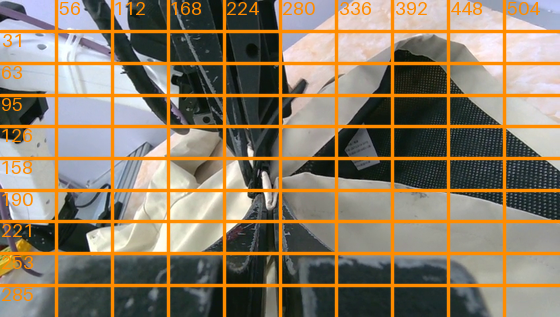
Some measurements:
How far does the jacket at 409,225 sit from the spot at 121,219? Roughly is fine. 594 mm
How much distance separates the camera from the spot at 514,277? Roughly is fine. 186 mm
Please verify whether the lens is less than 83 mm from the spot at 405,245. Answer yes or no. no
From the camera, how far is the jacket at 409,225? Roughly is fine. 193 mm
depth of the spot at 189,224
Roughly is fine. 384 mm
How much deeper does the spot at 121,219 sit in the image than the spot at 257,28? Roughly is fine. 433 mm
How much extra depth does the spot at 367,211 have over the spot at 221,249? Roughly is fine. 102 mm
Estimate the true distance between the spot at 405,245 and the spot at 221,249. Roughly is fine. 154 mm
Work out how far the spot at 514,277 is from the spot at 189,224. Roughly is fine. 340 mm
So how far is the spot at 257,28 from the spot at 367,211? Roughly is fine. 130 mm
